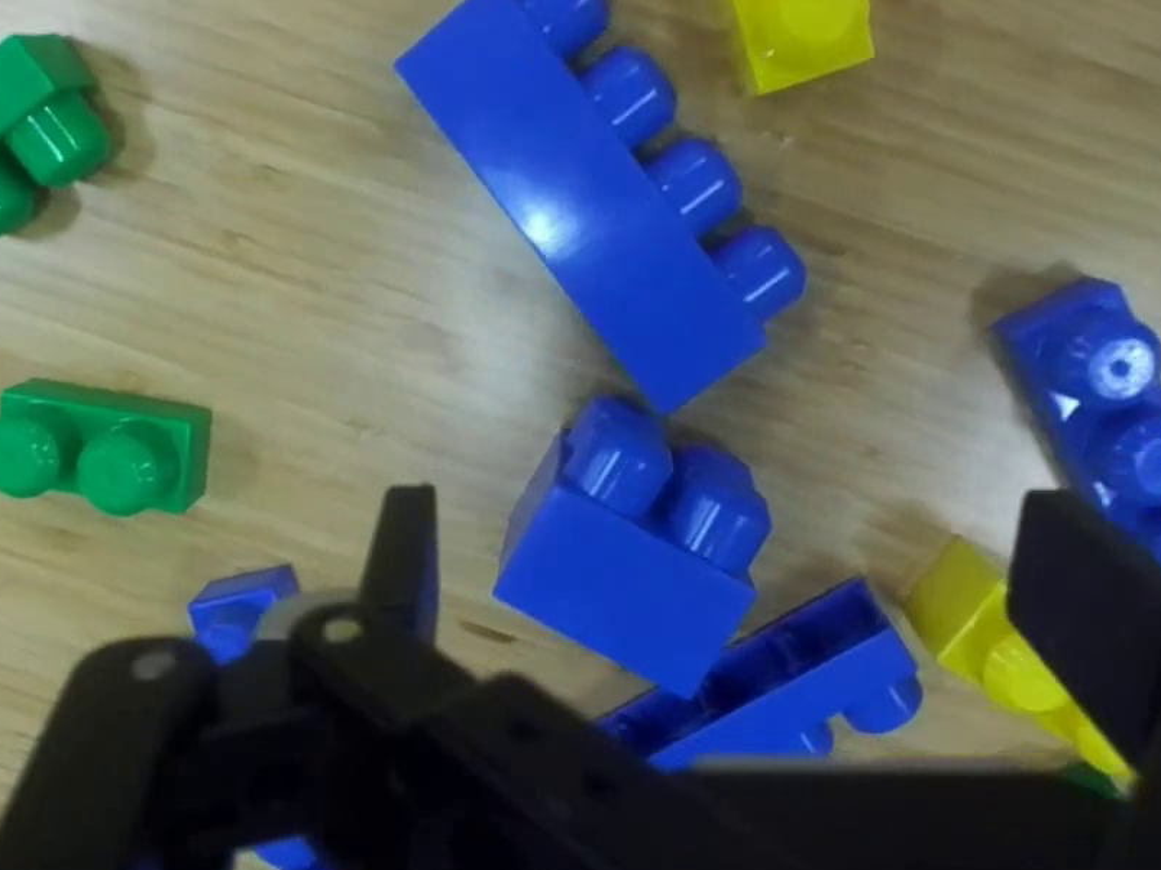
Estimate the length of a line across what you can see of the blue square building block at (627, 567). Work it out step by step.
True size ≈ 6.6 cm
Edge pixels: (586, 645), (691, 446)
Size in the image = sqrt((691 - 586)^2 + (645 - 446)^2) = 225 px
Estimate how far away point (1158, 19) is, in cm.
30.1
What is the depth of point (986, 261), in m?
0.319
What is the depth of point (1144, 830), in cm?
7.8
